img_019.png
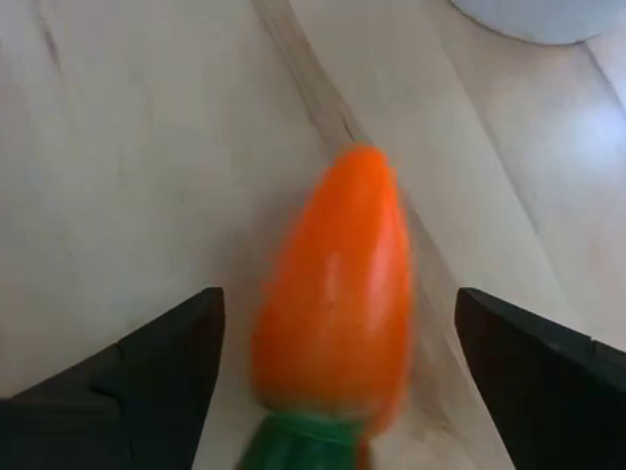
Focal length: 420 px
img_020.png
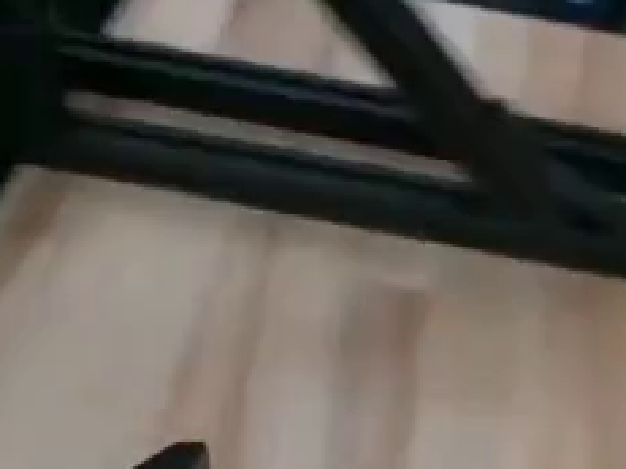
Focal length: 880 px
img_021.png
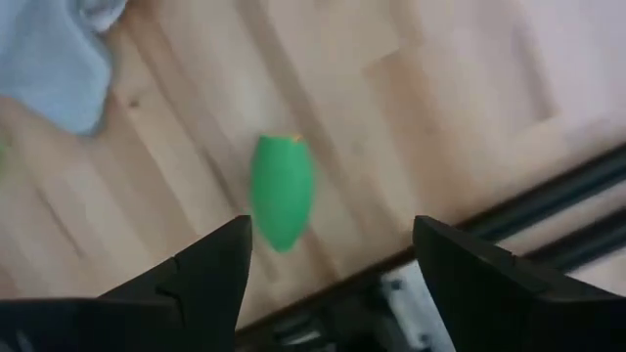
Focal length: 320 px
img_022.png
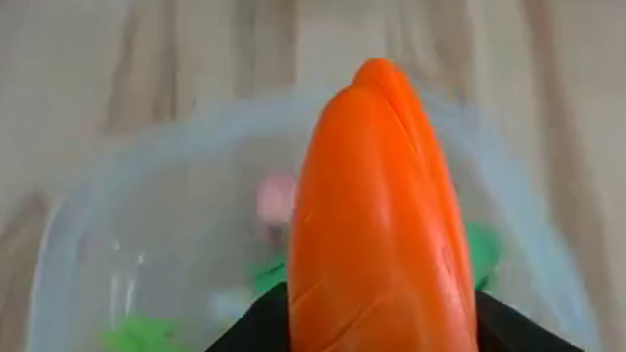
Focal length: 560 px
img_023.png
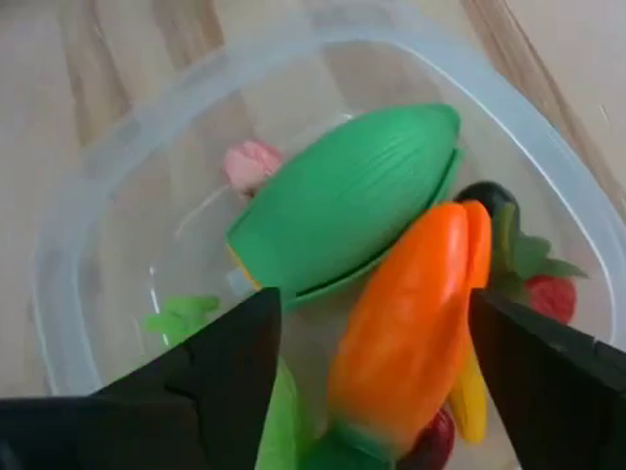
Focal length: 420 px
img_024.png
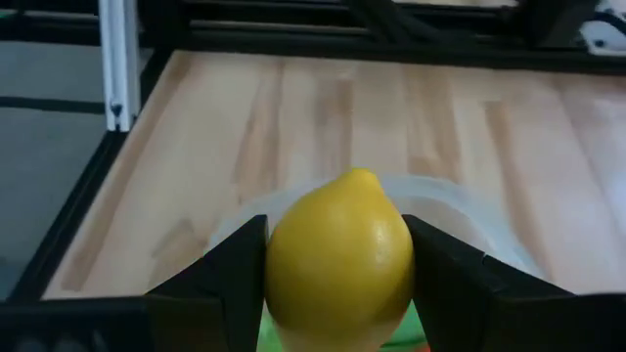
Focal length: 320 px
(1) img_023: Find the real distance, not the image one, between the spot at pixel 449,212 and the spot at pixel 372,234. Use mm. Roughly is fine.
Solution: 24 millimeters.
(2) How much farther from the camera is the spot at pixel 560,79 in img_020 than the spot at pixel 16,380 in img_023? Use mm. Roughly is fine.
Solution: 243 millimeters.
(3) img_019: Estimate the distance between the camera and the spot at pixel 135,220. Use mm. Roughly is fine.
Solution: 124 millimeters.
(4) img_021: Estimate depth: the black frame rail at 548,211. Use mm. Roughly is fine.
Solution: 247 millimeters.
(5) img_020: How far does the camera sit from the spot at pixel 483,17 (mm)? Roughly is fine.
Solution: 478 millimeters.
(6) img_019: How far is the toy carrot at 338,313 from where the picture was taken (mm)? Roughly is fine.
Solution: 95 millimeters.
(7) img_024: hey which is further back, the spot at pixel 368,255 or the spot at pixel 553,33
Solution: The spot at pixel 553,33.
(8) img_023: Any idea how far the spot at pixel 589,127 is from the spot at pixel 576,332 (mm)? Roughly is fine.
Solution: 124 millimeters.
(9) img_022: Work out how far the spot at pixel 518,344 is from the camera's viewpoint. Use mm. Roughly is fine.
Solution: 76 millimeters.
